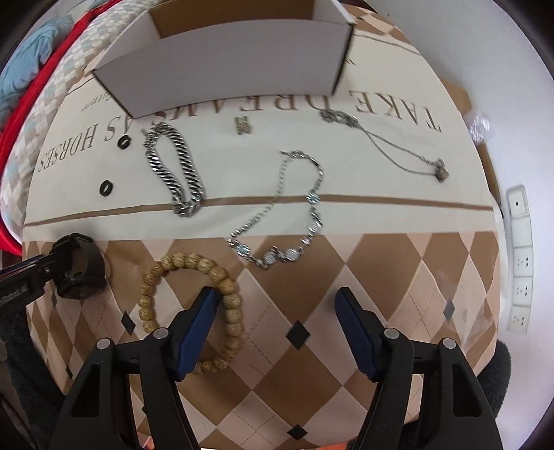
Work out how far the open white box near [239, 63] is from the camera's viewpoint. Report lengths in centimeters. 11 centimeters
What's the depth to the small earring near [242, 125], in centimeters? 14 centimeters
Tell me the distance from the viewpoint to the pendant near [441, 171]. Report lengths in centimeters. 13 centimeters
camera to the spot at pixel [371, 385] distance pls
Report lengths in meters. 0.11 meters
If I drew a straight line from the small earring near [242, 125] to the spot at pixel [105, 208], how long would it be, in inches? 5 inches
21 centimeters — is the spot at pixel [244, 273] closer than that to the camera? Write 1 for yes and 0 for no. 1
